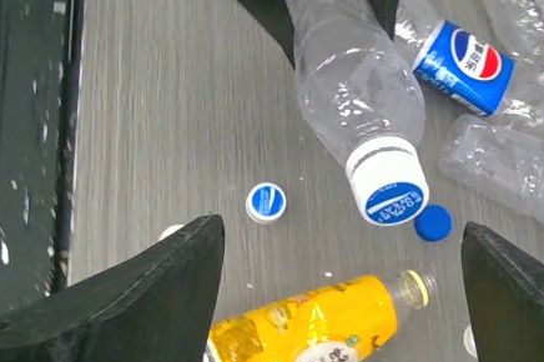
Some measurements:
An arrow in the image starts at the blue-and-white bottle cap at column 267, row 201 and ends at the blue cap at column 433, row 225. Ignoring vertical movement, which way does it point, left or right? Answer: Right
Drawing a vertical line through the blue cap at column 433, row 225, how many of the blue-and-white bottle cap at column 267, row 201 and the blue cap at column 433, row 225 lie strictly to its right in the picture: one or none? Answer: None
